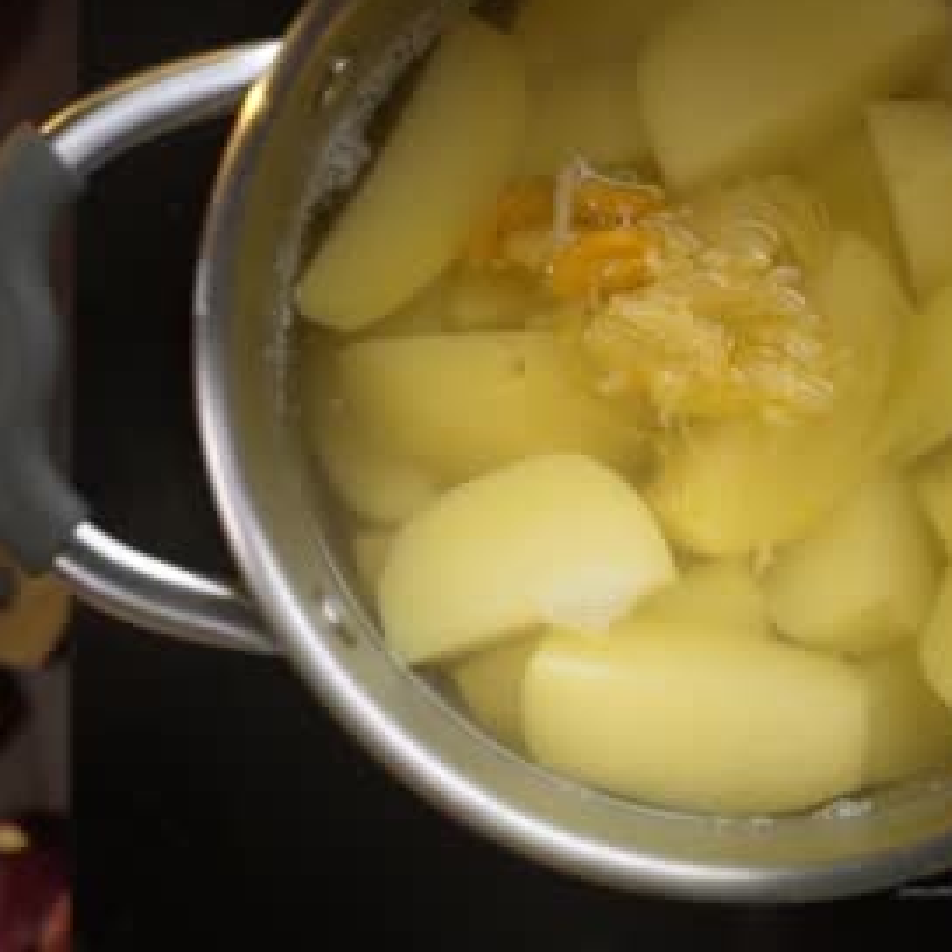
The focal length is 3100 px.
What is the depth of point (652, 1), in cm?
65.3
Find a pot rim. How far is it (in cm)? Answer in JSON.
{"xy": [320, 628], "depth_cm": 62.0}
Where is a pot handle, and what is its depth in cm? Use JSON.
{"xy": [29, 344], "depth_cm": 61.1}
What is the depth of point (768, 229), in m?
0.65
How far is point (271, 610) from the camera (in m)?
0.61
